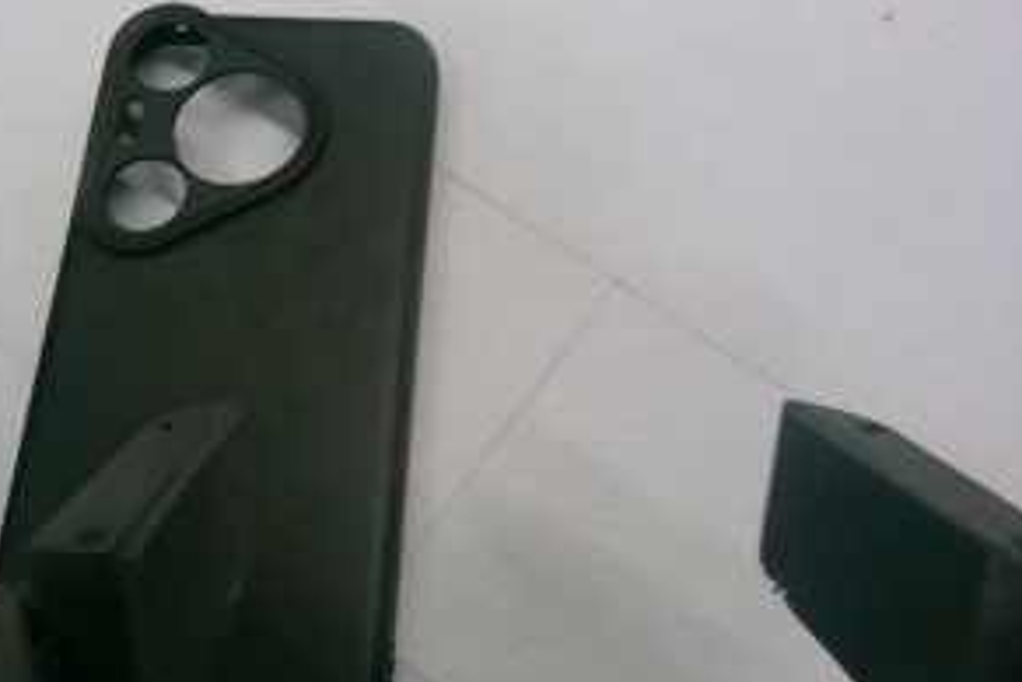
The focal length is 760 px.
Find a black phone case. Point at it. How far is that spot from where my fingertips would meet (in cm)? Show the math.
Where the fingertips would meet: at (496, 456), depth ≈ 11.2 cm
Black phone case: at (250, 302), depth ≈ 15.9 cm
Ahead = object depth − fingertip depth = 15.9 − 11.2 = 4.7 cm
Right of the fingertips ≈ -4.8 cm
Down from the fingertips ≈ -2.9 cm
Total distance = √(ahead² + right² + down²) = √(4.7² + (-4.8)² + (-2.9)²) = 7.3 cm
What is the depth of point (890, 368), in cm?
16.1
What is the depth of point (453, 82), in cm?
18.3
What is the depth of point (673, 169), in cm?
17.5
